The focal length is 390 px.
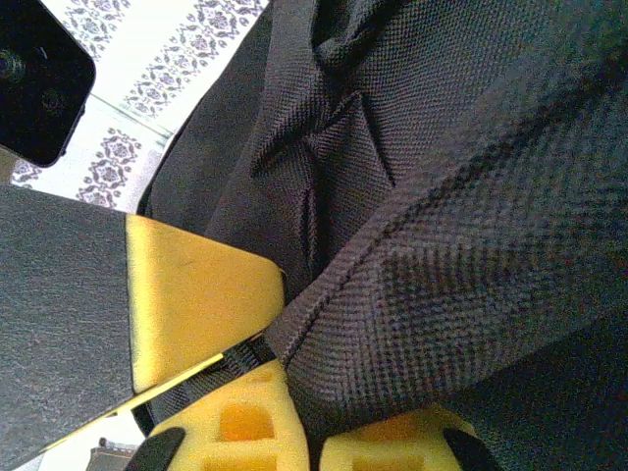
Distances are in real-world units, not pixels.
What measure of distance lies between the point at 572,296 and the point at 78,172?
83.1cm

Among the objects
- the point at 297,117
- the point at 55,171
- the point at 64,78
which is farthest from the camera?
the point at 55,171

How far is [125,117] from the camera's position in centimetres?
78.4

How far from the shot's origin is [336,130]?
4.14 inches

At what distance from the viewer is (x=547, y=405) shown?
0.076 m

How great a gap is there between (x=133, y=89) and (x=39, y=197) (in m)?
0.765

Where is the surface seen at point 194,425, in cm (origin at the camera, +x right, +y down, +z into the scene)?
(-2.0, 3.1, 6.4)

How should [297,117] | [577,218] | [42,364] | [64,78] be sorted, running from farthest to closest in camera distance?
[64,78]
[297,117]
[42,364]
[577,218]

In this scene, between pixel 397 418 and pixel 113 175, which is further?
pixel 113 175

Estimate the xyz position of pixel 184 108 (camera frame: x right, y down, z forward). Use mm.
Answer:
(-252, -256, 750)

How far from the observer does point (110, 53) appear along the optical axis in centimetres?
65.6

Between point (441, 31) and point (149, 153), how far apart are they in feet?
2.731

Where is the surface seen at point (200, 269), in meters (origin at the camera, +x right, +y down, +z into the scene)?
(-0.025, 0.006, 0.083)

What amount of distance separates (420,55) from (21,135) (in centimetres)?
12.4

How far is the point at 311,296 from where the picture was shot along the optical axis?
0.209 ft

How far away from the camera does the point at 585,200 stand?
0.047 m

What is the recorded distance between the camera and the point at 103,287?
74 mm

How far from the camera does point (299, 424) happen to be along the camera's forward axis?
0.065m

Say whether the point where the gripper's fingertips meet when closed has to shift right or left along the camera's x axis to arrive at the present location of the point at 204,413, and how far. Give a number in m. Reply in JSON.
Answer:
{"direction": "left", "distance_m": 0.020}

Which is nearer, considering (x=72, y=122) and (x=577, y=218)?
(x=577, y=218)

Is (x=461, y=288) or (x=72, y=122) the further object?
(x=72, y=122)

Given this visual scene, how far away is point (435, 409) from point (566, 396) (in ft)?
0.095

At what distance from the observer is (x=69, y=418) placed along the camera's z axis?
0.228 feet

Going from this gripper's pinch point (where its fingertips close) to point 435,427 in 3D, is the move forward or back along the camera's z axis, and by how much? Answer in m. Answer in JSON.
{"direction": "back", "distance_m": 0.030}

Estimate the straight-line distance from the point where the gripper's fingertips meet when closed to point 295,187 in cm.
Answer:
5.2

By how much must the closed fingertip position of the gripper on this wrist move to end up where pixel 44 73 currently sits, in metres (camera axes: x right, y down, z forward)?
(-0.087, -0.089, 0.029)

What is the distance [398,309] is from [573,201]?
0.085ft
